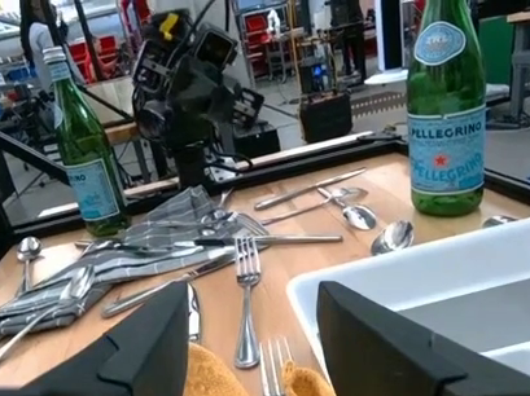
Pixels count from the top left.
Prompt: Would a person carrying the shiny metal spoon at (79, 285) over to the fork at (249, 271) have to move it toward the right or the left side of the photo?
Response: right

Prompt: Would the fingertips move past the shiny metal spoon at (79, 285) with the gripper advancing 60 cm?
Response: yes

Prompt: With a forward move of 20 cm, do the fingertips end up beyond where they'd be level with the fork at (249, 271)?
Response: no

